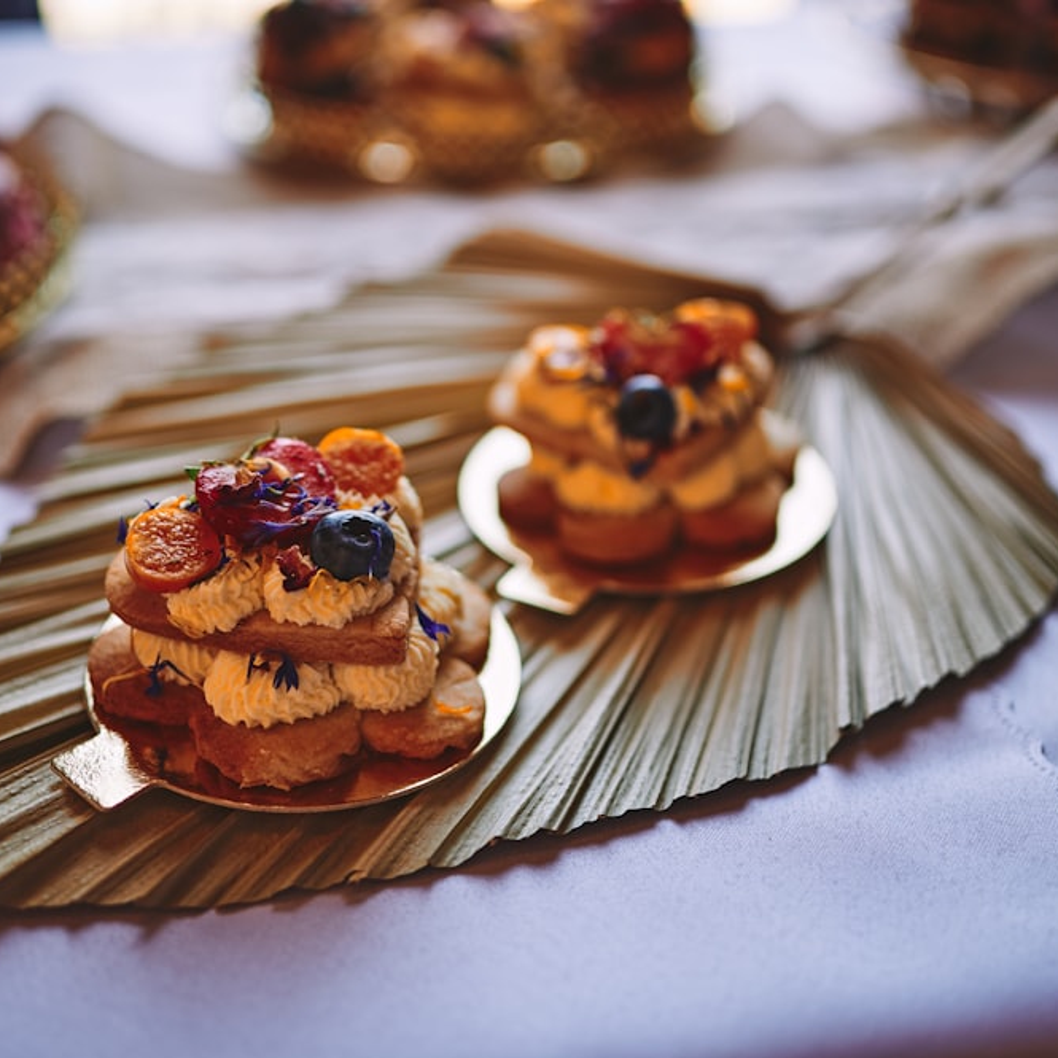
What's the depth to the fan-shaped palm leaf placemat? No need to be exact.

40 centimetres

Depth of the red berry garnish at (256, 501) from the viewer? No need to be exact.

37 centimetres

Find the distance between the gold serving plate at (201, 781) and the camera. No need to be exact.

37 centimetres

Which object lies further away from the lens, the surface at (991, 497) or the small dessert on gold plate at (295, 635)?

the surface at (991, 497)

